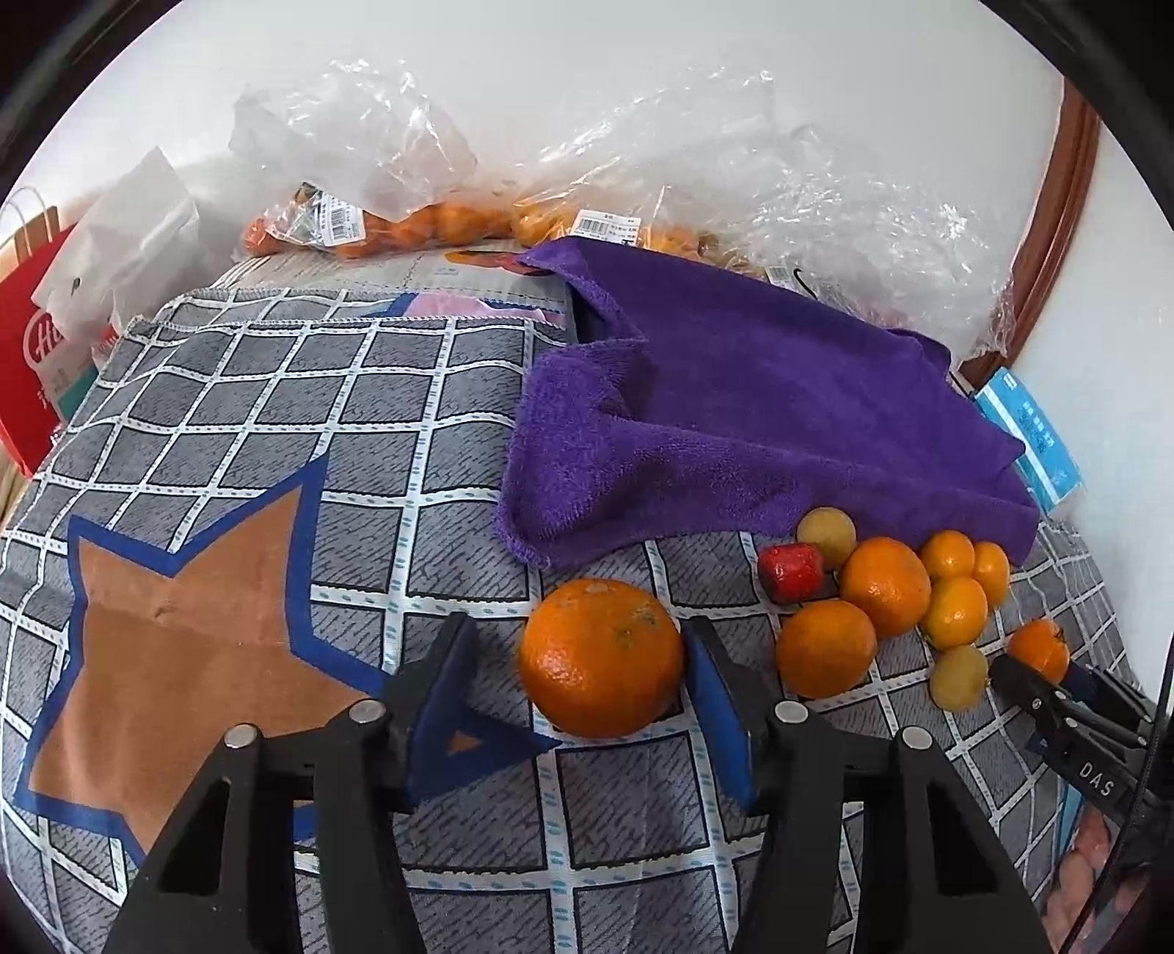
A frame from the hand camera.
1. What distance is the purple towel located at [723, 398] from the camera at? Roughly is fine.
Around 0.22 metres.
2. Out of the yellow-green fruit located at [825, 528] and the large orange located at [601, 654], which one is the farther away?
Looks like the yellow-green fruit.
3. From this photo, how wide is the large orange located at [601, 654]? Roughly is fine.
0.04 metres or so.
